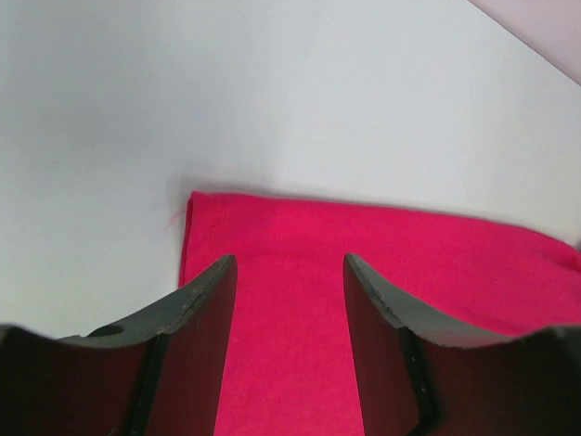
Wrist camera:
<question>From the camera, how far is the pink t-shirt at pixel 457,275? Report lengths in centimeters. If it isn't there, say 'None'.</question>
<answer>30 cm.</answer>
